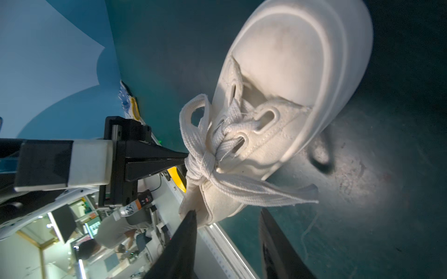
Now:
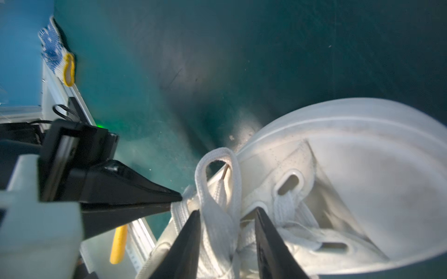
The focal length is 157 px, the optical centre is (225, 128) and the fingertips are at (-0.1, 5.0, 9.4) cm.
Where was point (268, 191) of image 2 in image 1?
[227, 107]
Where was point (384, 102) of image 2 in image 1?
out of view
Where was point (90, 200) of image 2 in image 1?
[131, 156]
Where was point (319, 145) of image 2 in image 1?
[236, 52]
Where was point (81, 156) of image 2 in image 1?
[125, 136]
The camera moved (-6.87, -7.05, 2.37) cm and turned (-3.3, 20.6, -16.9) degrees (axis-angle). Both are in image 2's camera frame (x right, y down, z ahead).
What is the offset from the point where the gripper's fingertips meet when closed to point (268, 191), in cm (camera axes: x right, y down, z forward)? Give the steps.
In image 1: (227, 107)
Lens distortion: small
Without the rotation = (227, 107) rotated by (3.3, -20.6, 16.9) degrees = (177, 89)
Disparity in y = 89 - 191 = -102 px
Pixels from centre = 89 - 128 = -39 px
Depth = (focal length * move down - pixels from centre * move ahead) / disparity = (157 * (-7.05) - (-39) * 2.37) / (-102) = (-1106.85 - (-92.43)) / (-102) = -1014.42 / (-102) = 9.9 cm
Right of the camera ≈ 2.8 cm
Down from the camera ≈ 3.8 cm
Offset = (right, down, depth) - fingertips = (2.8, 3.8, 9.9) - (-0.1, 5.0, 9.4) = (2.9, -1.2, 0.5) cm
Would the fingertips close on that exact spot? maybe
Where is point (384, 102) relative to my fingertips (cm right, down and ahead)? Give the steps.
In image 1: out of view, so can't triangulate
Depth by eye ≈ 9.4 cm
Right of the camera ≈ 9.6 cm
Down from the camera ≈ -1.4 cm
Offset = (right, down, depth) - fingertips = (9.6, -1.4, 9.4) - (-0.1, 5.0, 9.4) = (9.7, -6.4, 0.0) cm
Would the fingertips close on that exact spot? no
